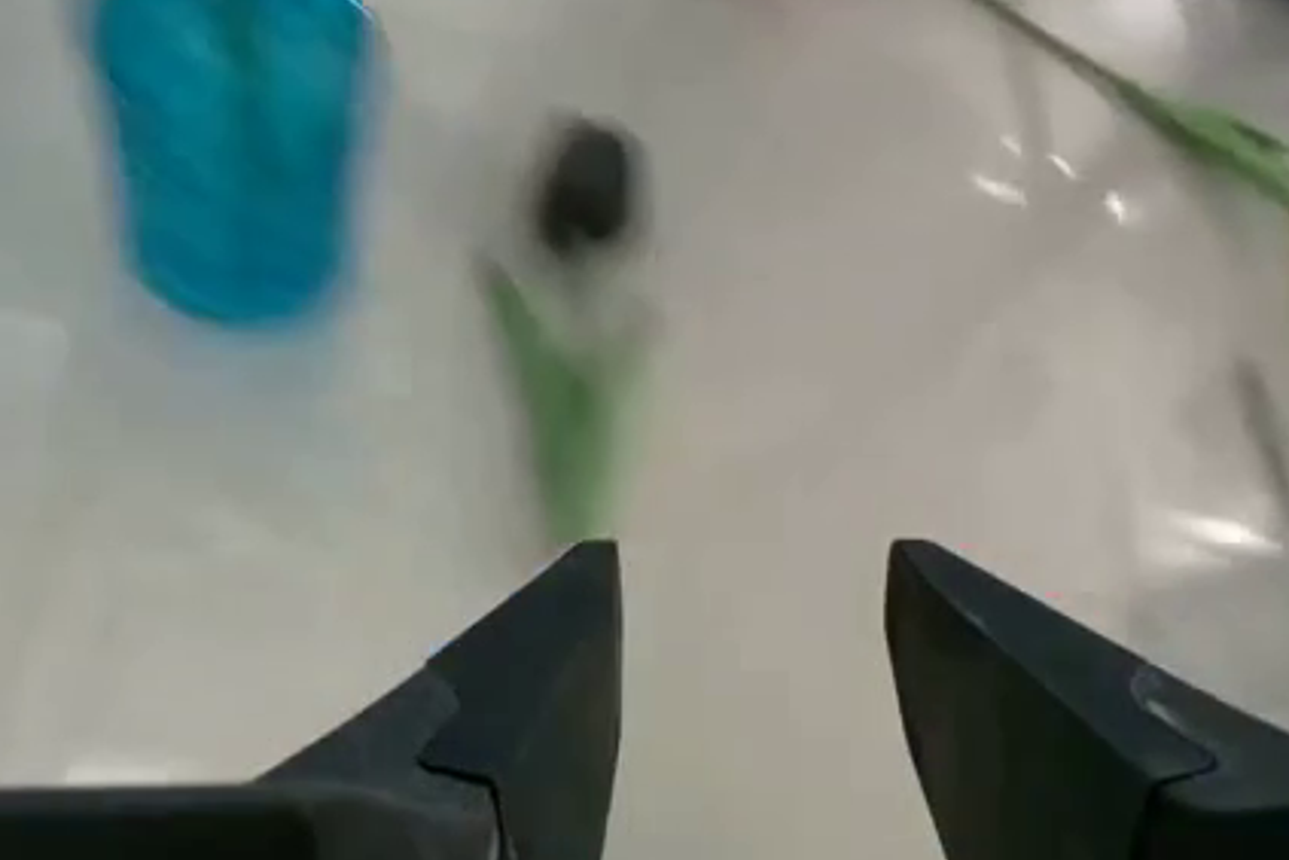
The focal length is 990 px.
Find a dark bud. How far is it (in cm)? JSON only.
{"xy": [583, 181], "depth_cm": 31.3}
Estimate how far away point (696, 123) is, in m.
0.383
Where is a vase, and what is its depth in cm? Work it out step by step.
Location: (236, 132)
Edge pixels: (111, 136), (366, 91)
Size in the image = √((366 − 111)² + (136 − 91)²) = 259 px
Real size ≈ 5.8 cm
Distance = focal length × real size / size in the image = 990 × 5.8 / 259 = 22.2 cm
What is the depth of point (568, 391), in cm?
31.3
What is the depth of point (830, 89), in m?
0.420
